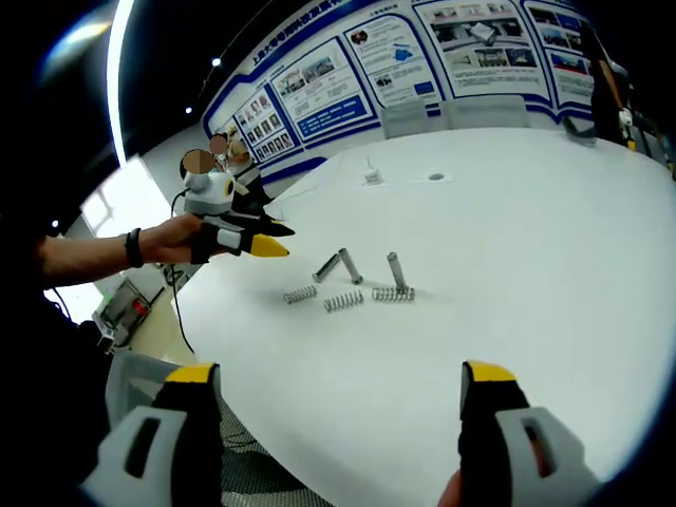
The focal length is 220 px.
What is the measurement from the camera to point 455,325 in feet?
0.657

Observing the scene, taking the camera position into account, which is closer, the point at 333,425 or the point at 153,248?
the point at 333,425

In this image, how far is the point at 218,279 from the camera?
1.746 feet

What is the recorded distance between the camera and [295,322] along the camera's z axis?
300 millimetres

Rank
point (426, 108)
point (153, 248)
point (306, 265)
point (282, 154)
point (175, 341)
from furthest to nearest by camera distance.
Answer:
point (282, 154)
point (175, 341)
point (426, 108)
point (306, 265)
point (153, 248)

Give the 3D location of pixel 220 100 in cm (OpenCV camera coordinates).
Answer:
(-212.7, -281.0, 268.1)

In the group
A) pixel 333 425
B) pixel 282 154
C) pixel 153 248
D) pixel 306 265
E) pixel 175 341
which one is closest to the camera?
pixel 333 425

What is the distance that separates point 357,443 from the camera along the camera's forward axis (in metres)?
0.148

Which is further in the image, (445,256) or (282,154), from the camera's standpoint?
(282,154)

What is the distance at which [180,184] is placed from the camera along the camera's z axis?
3.384 m

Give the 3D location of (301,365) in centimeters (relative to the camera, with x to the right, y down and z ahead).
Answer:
(-4.8, 12.3, 23.9)

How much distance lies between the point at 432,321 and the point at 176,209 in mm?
4726

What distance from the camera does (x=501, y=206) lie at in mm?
300

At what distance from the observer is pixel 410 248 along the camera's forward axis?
0.320 meters

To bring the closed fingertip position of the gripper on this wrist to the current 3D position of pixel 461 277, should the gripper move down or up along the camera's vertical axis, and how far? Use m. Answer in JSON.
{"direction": "up", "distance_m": 0.043}

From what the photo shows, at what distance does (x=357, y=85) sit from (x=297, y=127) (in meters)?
1.078

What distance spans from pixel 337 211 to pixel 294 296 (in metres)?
0.266

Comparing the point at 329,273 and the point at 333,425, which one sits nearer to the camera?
the point at 333,425

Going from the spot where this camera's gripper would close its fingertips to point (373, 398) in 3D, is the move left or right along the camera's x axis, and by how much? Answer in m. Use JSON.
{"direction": "right", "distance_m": 0.026}

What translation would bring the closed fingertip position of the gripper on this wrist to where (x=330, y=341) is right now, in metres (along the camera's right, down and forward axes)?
(-0.018, 0.034, 0.126)

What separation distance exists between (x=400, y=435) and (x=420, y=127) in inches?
80.07

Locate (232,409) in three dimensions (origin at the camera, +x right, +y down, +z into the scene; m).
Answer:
(-0.141, 0.192, 0.215)

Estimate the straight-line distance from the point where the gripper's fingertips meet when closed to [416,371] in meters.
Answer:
0.098

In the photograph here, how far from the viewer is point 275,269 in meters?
0.436

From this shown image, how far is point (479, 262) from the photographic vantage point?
0.802 ft

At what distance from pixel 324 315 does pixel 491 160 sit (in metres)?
0.558

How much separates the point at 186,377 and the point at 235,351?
0.261 metres
